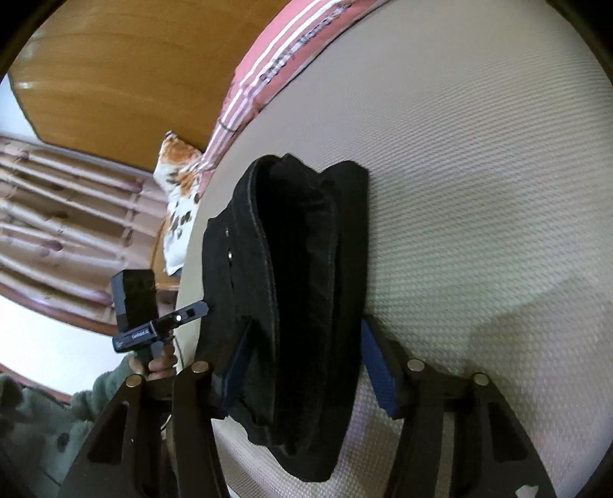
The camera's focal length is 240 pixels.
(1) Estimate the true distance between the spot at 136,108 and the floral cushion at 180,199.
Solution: 19.0in
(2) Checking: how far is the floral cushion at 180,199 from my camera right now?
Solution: 37.5in
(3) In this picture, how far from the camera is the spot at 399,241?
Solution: 4.3in
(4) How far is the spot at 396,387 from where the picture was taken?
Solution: 2.6in
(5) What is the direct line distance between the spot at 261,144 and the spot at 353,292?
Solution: 12.8in
